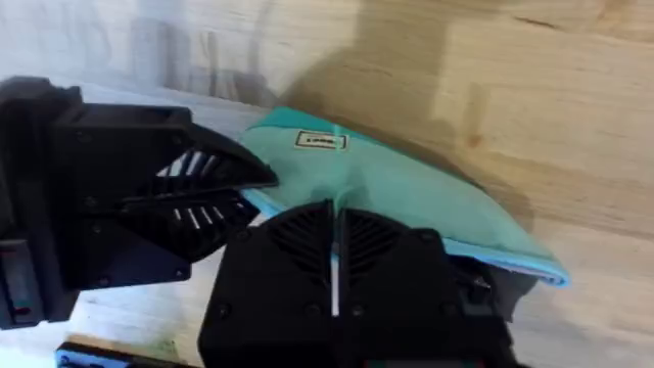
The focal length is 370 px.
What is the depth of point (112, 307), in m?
0.368
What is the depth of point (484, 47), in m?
0.252
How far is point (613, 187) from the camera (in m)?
0.283
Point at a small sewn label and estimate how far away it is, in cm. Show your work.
Pixel: (312, 139)
Endpoints: (296, 139), (346, 141)
Span in pixels = √((346 - 296)² + (141 - 139)²) = 50 px
Physical span ≈ 3.0 cm
Distance from the camera = focal length × physical span / span in pixels = 370 × 3.0 / 50 = 22.2 cm
